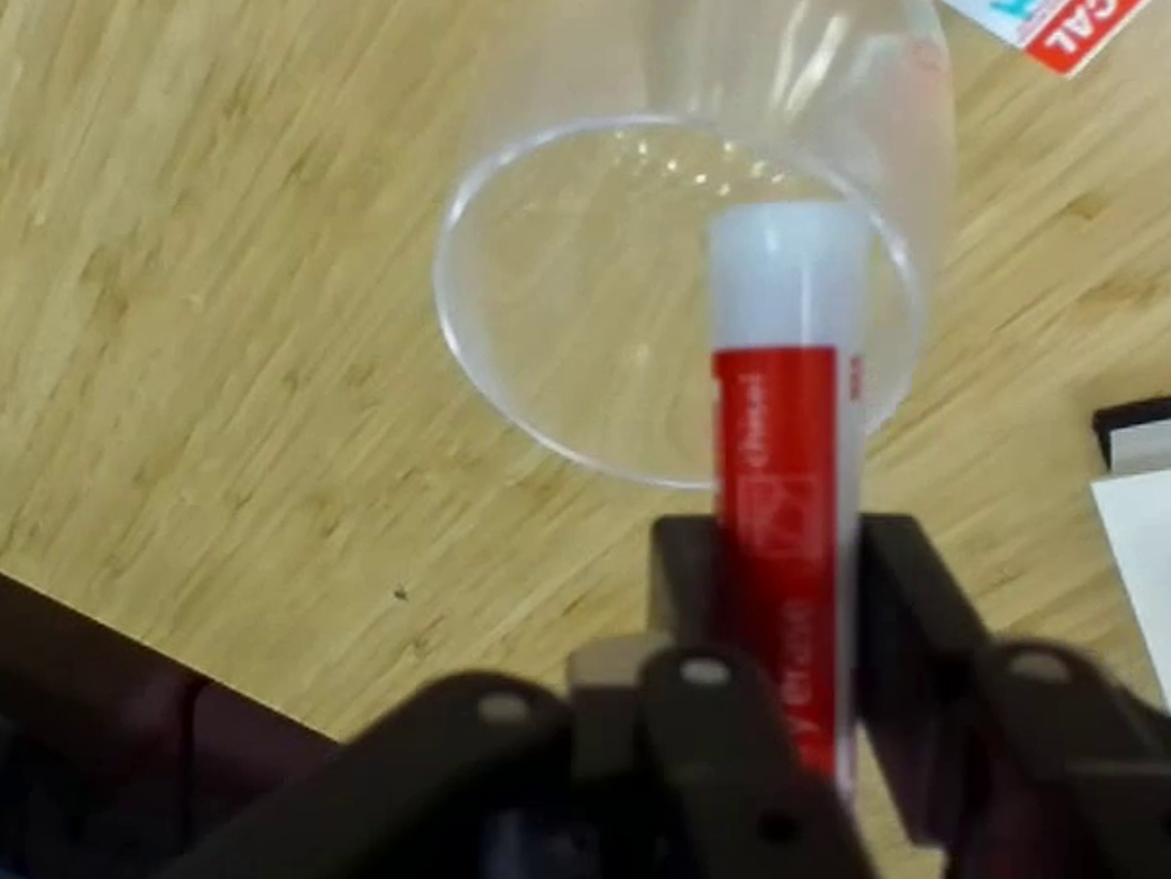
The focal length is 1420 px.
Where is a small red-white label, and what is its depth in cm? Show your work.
Position in the image: (777, 380)
Endpoints: (726, 563), (838, 561)
Span in pixels = sqrt((838 - 726)^2 + (563 - 561)^2) = 112 px
True span ≈ 1.2 cm
Distance from the camera = focal length * true span / span in pixels = 1420 * 1.2 / 112 = 15.2 cm
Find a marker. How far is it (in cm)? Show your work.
Position in the image: (784, 244)
Endpoints: (719, 498), (856, 498)
Span in pixels = 856 - 719 = 137 px
True span ≈ 1.5 cm
Distance from the camera = focal length * true span / span in pixels = 1420 * 1.5 / 137 = 15.5 cm
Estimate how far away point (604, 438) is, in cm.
25.5
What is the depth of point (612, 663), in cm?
13.9
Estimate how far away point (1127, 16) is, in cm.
32.3
